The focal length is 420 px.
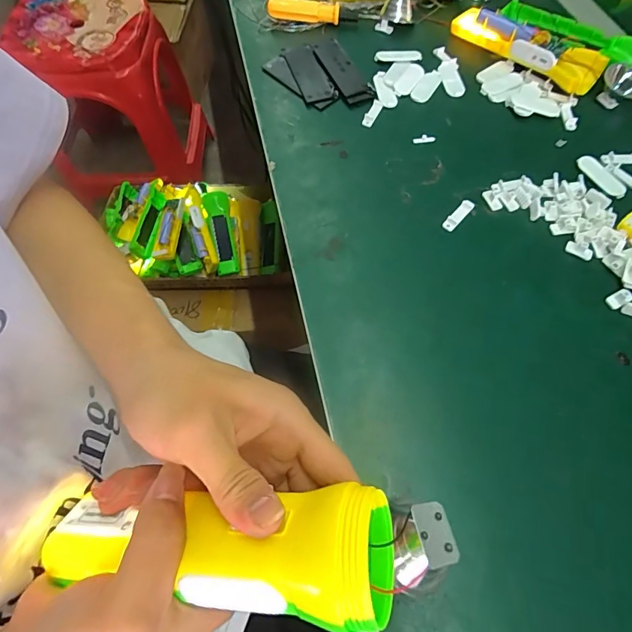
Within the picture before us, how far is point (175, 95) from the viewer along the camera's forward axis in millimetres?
1299

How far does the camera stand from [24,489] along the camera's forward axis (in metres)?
0.21

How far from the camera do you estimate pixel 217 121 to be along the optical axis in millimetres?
1571

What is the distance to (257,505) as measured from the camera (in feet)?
0.60

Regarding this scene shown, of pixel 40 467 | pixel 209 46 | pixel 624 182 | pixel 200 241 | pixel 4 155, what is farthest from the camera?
pixel 209 46

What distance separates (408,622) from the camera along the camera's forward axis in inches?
9.41

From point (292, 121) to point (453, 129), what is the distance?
16.0 cm

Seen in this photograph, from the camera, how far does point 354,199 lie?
353mm

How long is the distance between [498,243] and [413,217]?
0.239 feet

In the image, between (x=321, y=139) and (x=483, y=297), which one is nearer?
(x=483, y=297)

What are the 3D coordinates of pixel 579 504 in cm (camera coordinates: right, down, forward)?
(16.2, 11.4, 26.1)

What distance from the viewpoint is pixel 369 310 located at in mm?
317

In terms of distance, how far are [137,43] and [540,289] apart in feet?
3.46

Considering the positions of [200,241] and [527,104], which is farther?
[200,241]

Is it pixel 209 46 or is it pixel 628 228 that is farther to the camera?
pixel 209 46

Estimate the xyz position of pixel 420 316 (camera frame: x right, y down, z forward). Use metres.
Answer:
(0.080, -0.001, 0.313)

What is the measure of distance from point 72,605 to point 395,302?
0.801 feet

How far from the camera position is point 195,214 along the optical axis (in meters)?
0.80

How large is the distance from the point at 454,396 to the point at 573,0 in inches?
22.26

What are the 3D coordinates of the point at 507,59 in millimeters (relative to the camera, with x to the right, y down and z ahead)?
(210, -280, 422)

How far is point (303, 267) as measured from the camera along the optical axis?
0.33 metres

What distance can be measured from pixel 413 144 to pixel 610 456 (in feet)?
0.97

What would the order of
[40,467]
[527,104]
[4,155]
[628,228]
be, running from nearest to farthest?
1. [40,467]
2. [4,155]
3. [628,228]
4. [527,104]
